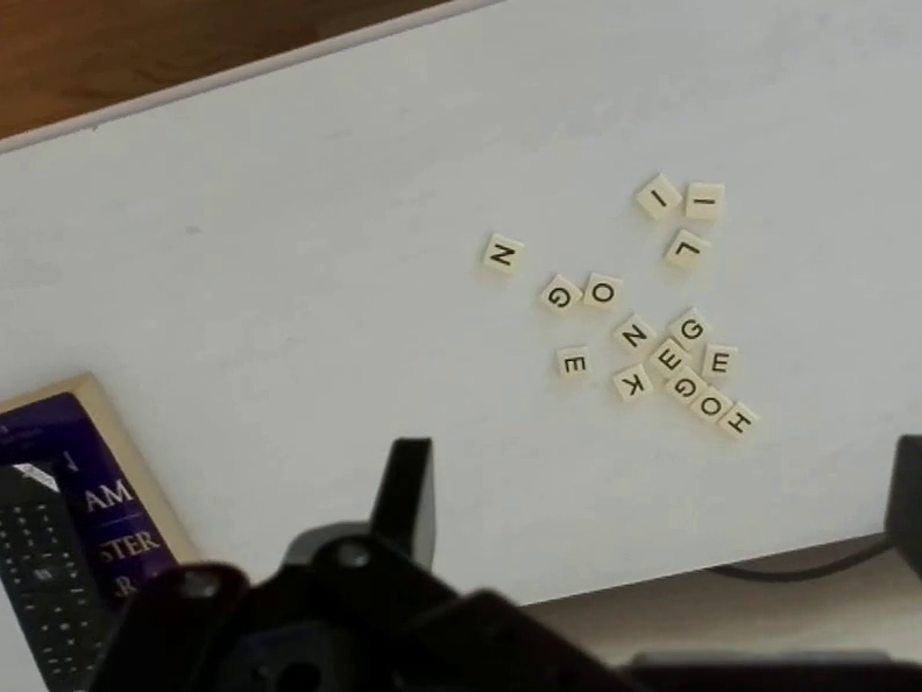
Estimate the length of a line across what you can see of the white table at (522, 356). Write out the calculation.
True span ≈ 35.8 cm
Endpoints: (451, 9), (571, 594)
Span in the image = √((571 − 451)² + (594 − 9)²) = 597 px
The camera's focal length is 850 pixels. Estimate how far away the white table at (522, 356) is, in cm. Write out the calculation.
Depth = focal length × true span / span in the image = 850 × 35.8 / 597 = 51.0 cm
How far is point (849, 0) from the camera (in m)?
0.411
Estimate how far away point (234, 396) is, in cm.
50.8
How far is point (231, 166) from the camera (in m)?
0.454
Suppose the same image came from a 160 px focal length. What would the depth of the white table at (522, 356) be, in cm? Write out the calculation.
Depth = focal length × true span / span in the image = 160 × 35.8 / 597 = 9.6 cm
